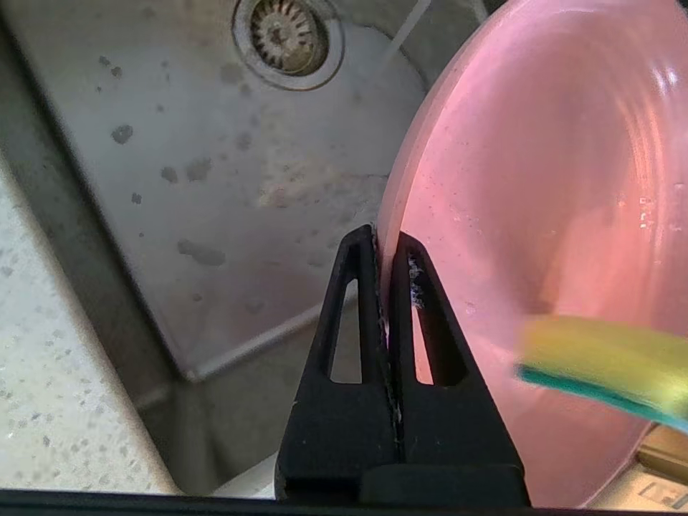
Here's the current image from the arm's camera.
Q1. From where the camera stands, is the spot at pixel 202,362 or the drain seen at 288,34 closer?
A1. spot at pixel 202,362

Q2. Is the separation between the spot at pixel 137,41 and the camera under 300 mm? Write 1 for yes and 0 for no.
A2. 0

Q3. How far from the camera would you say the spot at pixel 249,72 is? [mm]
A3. 429

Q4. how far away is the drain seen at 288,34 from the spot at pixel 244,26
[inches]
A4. 1.7

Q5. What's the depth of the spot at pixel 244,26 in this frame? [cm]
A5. 43.2

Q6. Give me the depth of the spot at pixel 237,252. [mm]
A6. 410

